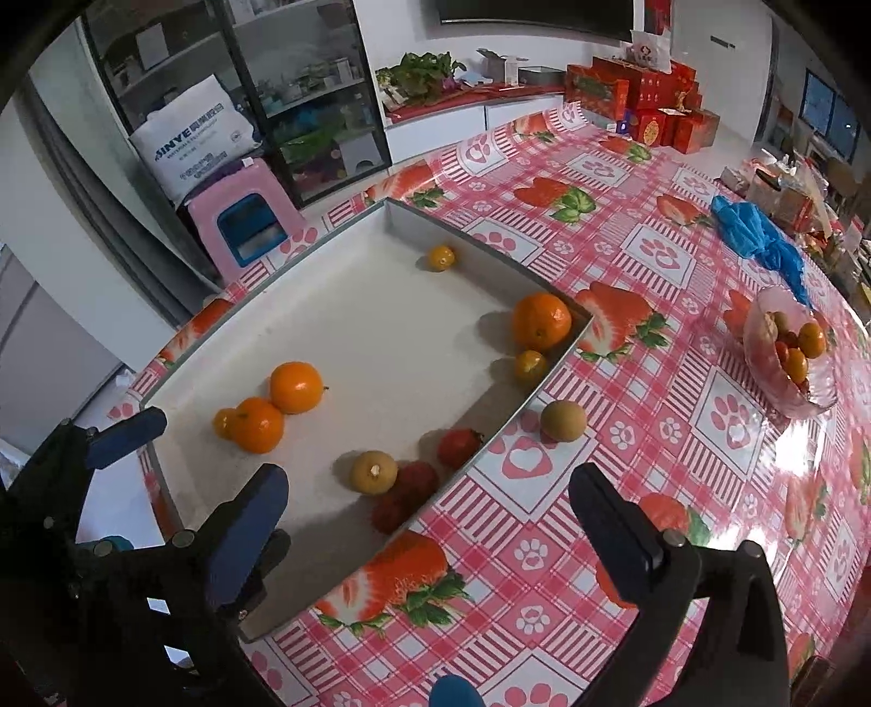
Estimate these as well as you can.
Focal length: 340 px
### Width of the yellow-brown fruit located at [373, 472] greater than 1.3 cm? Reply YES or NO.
YES

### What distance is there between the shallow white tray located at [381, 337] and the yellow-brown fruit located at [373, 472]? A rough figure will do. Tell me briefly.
Approximately 11 cm.

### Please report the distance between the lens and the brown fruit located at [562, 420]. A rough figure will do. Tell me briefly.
It's about 18 cm away.

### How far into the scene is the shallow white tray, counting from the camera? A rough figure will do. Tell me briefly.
The depth is 25 cm.

